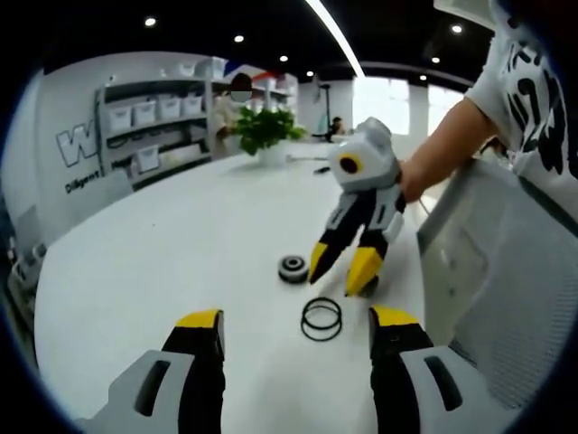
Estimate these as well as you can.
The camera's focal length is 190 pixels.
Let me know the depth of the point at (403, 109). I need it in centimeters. 358.6 centimeters from the camera.
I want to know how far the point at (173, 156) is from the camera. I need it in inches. The point at (173, 156) sits about 78.7 inches away.
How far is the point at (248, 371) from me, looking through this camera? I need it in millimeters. Estimated at 139 millimeters.
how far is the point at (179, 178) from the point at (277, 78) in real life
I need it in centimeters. Close to 387.5 centimeters.
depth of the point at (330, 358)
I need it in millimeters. It's roughly 150 millimeters from the lens.
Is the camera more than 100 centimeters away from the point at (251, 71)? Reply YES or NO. YES
